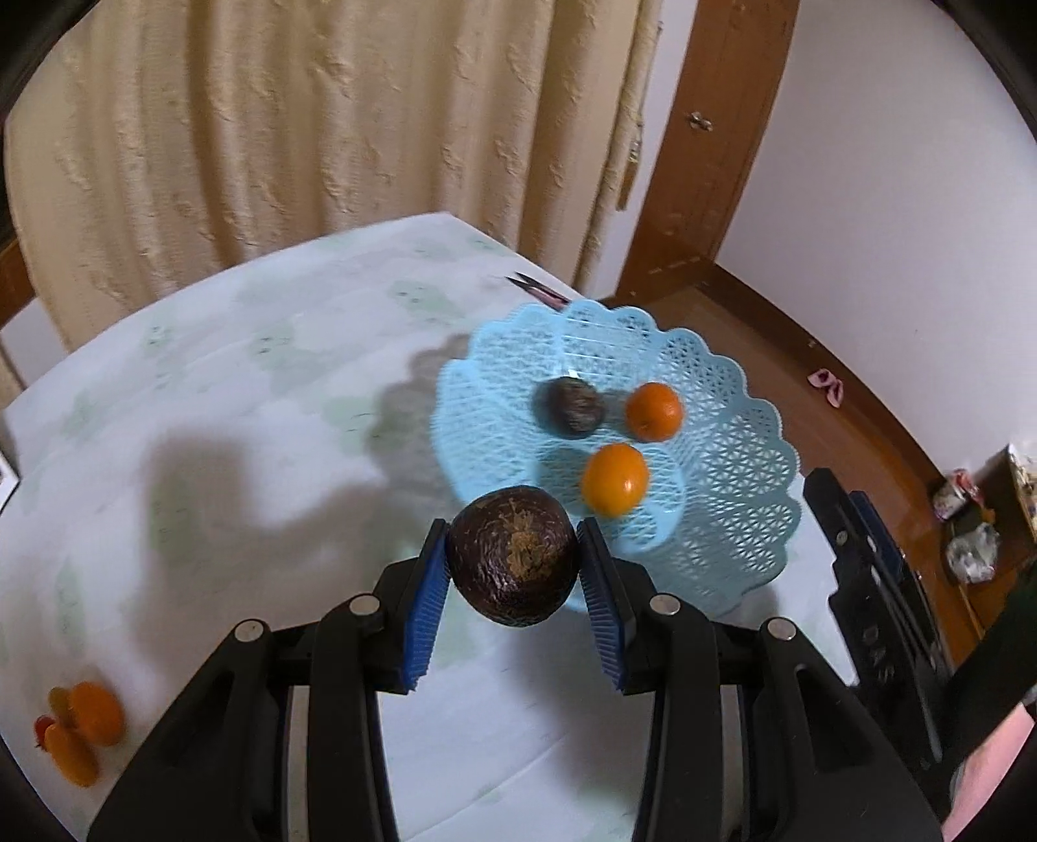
(1) Tell me how wide the dark brown fruit seen at column 512, row 556 is. A rough figure will do.
Solution: 37 mm
(2) How far off is the light blue lattice basket seen at column 711, row 527 from whoever took this picture? A rough figure will do.
Solution: 214 mm
